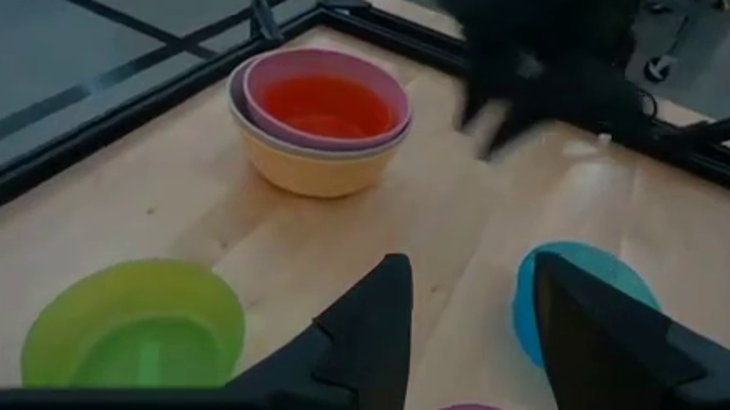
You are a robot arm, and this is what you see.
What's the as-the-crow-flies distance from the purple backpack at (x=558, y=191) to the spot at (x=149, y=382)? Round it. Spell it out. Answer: not visible
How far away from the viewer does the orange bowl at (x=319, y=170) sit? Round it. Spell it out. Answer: forty-seven centimetres
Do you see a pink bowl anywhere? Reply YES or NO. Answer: YES
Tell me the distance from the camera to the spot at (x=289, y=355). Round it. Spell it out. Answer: seven centimetres
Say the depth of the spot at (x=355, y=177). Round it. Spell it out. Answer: forty-eight centimetres
